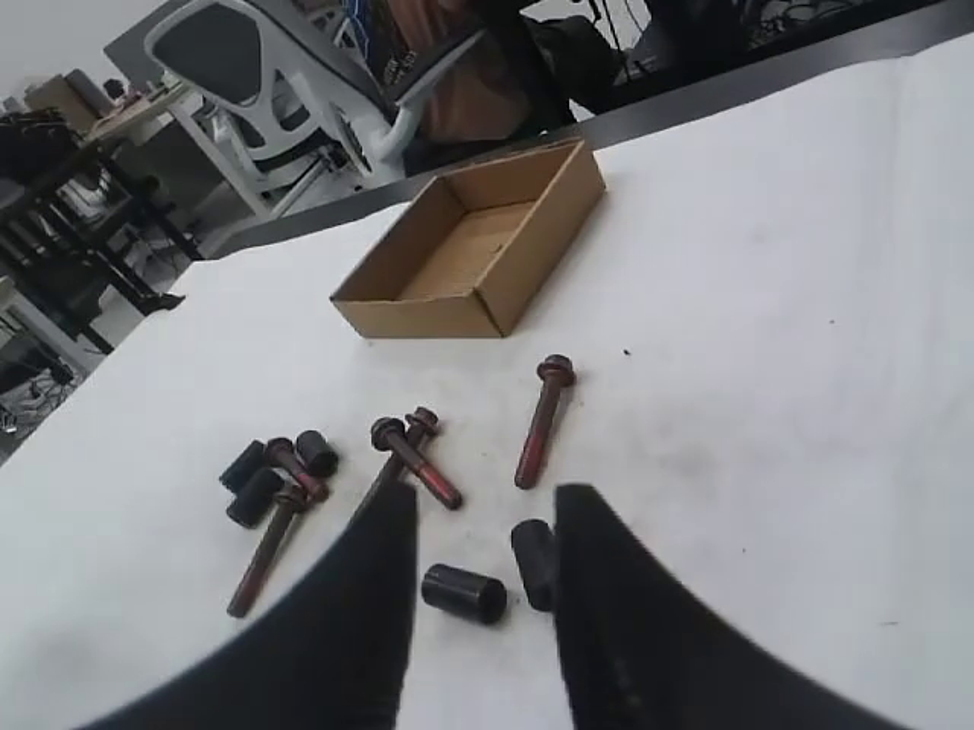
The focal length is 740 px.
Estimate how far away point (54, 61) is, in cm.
442.0
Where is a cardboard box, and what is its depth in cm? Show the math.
Location: (419, 317)
Edges: (400, 338), (572, 137)
Size in pixels = sqrt((572 - 400)^2 + (338 - 137)^2) = 265 px
Physical size: about 18.5 cm
Distance = focal length * physical size / size in pixels = 740 * 18.5 / 265 = 51.7 cm
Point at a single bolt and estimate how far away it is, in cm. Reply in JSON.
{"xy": [541, 418], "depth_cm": 36.7}
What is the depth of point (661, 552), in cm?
28.5
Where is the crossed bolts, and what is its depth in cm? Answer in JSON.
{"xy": [419, 463], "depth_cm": 38.4}
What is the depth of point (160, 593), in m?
0.44
